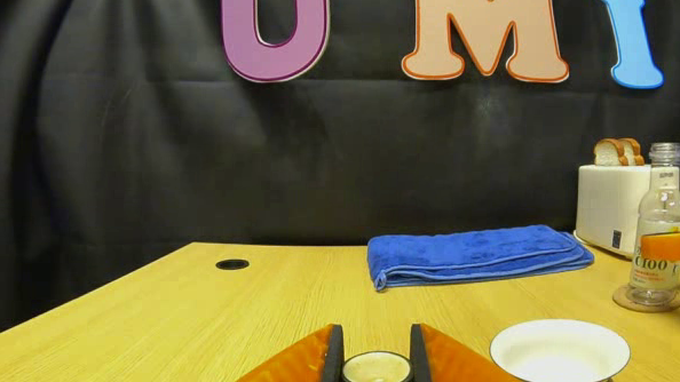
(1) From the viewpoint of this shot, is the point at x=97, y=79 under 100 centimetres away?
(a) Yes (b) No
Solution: a
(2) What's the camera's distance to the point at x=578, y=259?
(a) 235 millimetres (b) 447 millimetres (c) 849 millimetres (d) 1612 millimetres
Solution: b
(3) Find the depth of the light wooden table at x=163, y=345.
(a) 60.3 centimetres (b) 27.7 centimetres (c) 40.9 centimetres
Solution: b
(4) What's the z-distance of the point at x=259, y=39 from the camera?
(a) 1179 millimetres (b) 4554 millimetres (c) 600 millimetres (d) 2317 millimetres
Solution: c
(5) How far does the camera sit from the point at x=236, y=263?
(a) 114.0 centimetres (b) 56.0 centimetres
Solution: b
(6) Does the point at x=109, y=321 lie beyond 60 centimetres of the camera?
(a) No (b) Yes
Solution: a
